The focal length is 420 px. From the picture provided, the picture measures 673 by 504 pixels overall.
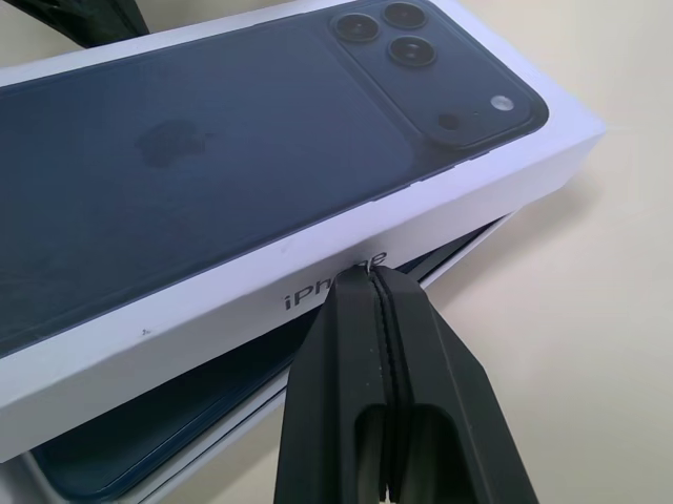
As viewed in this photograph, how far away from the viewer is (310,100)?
11.3cm

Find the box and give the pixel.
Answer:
(467, 243)

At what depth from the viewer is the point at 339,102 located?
4.44 inches

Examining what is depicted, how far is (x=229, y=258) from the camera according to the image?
87 millimetres

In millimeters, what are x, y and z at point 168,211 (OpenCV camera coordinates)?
(-36, -9, 92)

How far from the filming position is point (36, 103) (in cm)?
10.7

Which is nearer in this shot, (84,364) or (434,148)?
(84,364)

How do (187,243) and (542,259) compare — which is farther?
(542,259)

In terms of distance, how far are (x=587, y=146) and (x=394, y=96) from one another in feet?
0.188

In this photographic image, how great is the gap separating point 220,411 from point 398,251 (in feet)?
0.205

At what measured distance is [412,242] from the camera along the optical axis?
4.12 inches

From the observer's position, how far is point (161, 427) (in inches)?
4.08

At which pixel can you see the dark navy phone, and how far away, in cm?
[158, 429], 10.3 cm

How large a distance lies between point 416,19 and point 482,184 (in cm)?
7.0

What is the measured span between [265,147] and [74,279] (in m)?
0.052

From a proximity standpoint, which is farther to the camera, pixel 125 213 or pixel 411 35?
pixel 411 35

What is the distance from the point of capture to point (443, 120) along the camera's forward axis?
11.2cm

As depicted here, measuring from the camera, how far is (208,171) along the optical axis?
9.8 cm

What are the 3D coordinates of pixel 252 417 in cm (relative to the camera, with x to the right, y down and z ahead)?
(-2.2, 4.7, 11.6)
